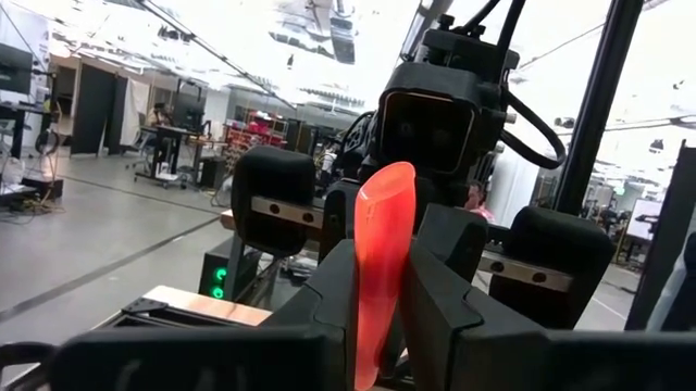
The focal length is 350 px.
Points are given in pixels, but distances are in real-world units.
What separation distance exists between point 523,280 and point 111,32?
6388 millimetres

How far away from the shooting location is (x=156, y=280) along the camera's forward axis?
2.778 meters

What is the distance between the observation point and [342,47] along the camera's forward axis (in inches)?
202.91

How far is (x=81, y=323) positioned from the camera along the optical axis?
6.767 feet

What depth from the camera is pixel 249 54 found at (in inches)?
206.74

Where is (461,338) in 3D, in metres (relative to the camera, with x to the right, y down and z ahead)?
(0.019, 0.024, 0.059)

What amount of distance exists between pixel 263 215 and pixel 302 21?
18.483 ft

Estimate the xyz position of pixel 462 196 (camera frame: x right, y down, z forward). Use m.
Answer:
(0.061, -0.001, 0.189)

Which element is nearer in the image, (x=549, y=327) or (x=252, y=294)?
(x=549, y=327)

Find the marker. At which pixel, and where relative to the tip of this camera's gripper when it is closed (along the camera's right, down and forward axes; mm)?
(385,206), offset (-2, -17, -29)

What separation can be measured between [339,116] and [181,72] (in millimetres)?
2512

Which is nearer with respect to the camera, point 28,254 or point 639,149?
point 28,254

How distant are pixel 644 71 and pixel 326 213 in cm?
470.7

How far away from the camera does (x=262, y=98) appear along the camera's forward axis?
5.343 metres

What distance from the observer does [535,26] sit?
380.6cm

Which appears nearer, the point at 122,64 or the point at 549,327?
the point at 549,327

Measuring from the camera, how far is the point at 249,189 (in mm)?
192

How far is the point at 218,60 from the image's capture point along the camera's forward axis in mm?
5276
